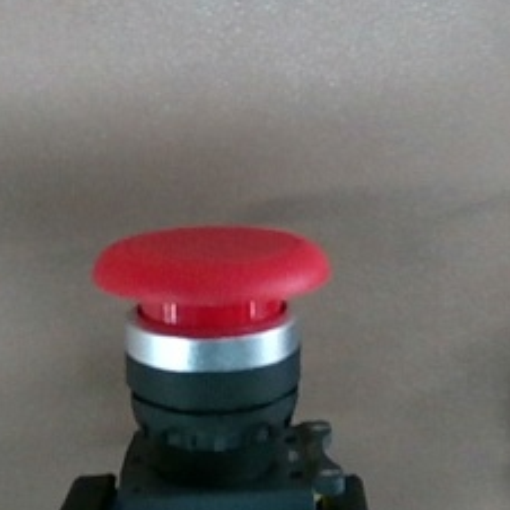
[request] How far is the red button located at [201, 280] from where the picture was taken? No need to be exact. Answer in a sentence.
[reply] Relative to the camera, the red button located at [201, 280] sits at a depth of 0.14 m.
